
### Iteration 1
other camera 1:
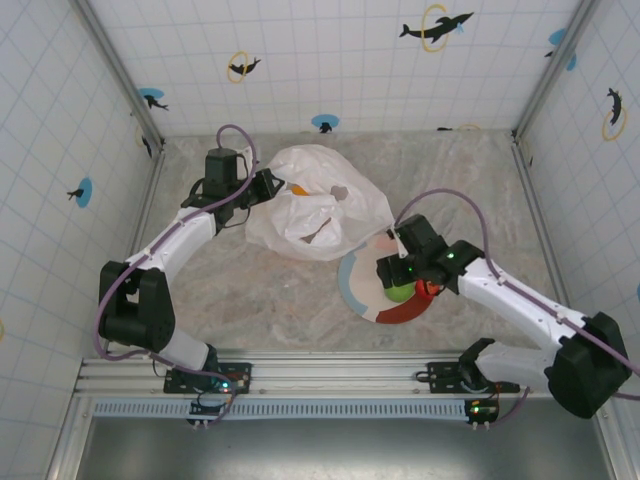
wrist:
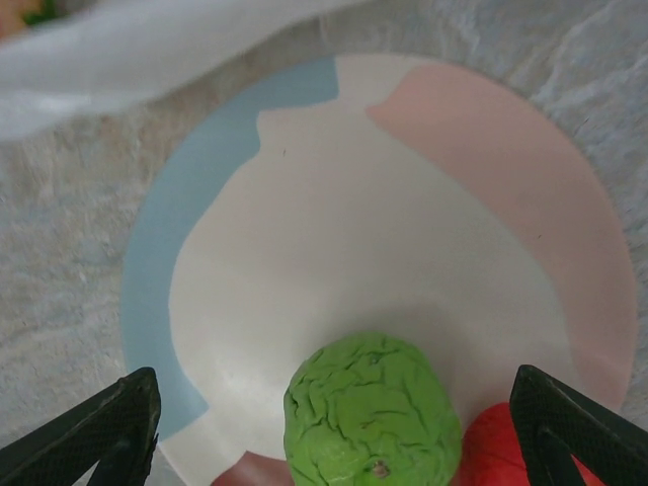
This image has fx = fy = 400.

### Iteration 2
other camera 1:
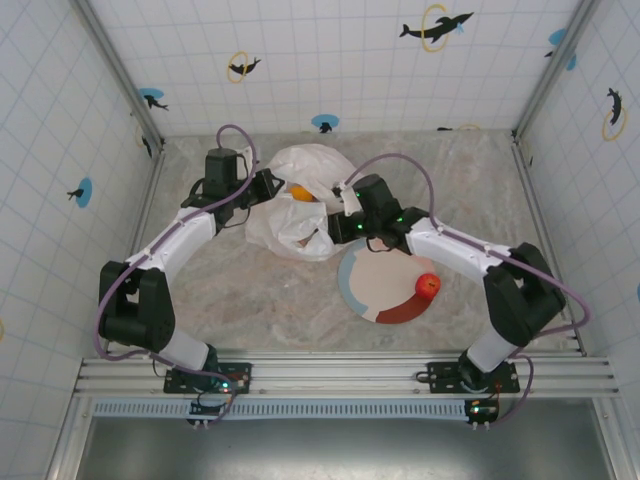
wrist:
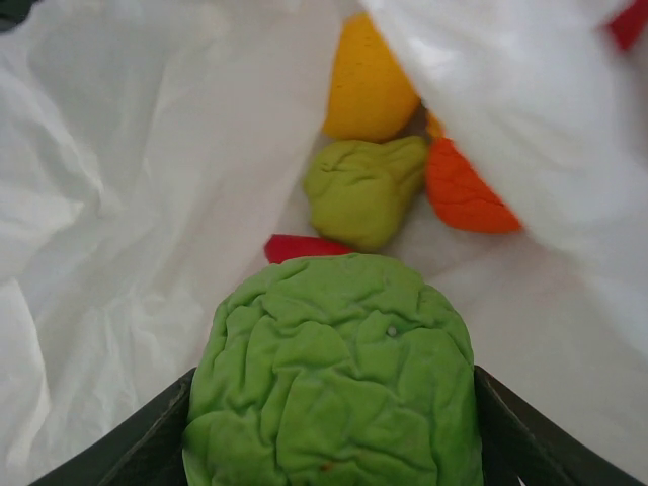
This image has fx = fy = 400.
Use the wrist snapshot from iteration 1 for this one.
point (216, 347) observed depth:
0.21 m
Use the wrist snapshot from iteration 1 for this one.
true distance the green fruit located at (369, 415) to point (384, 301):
0.07 m
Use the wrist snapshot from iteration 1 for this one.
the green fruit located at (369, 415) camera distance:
0.13 m
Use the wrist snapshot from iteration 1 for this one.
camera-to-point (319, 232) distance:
0.20 m
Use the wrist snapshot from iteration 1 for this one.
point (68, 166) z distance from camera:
0.23 m
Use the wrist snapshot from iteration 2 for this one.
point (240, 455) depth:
0.07 m
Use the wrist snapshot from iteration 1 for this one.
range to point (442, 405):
0.14 m
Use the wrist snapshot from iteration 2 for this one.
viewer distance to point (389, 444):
0.07 m
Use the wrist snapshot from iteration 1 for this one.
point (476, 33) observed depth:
0.20 m
